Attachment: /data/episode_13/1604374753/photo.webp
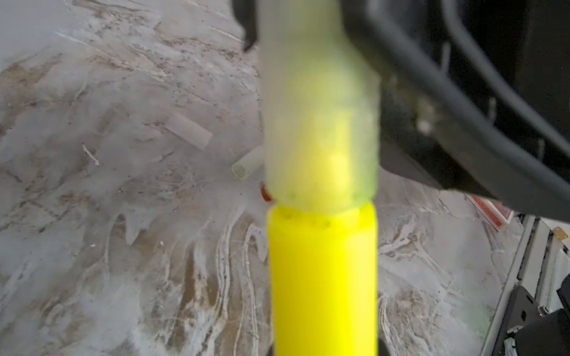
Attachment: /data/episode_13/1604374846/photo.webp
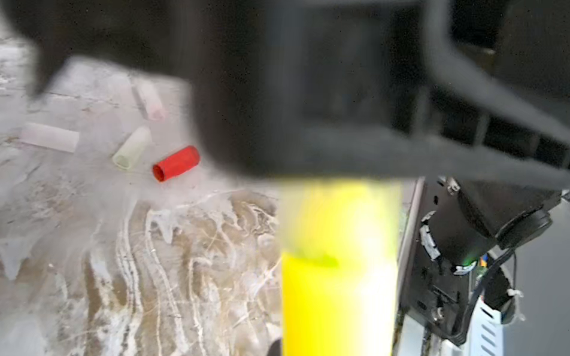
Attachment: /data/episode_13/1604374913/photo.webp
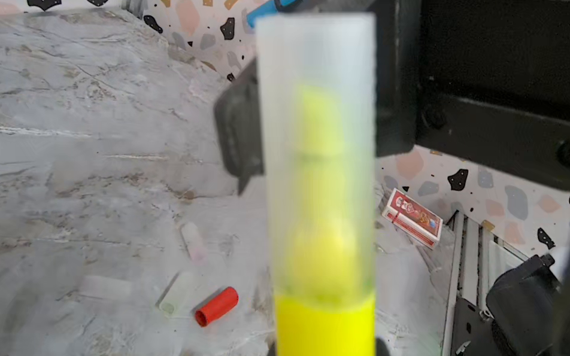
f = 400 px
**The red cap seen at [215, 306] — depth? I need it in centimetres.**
38.4 centimetres.

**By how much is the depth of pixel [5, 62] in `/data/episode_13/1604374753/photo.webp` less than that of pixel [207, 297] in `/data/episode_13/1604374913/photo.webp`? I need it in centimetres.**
9.6 centimetres.

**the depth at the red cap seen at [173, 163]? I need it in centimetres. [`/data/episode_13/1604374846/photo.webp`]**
35.9 centimetres.

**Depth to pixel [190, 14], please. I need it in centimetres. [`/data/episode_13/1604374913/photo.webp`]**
78.3 centimetres.

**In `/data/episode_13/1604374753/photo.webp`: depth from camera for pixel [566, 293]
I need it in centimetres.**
33.8 centimetres.

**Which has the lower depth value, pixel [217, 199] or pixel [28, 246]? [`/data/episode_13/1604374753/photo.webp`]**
Pixel [28, 246].

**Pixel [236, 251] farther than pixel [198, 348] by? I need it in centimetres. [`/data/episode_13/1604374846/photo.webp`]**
5.3 centimetres.

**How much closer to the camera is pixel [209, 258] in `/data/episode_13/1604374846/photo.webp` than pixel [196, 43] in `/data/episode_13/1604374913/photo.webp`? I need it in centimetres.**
47.1 centimetres.

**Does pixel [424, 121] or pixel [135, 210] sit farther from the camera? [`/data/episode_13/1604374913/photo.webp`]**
Pixel [135, 210].

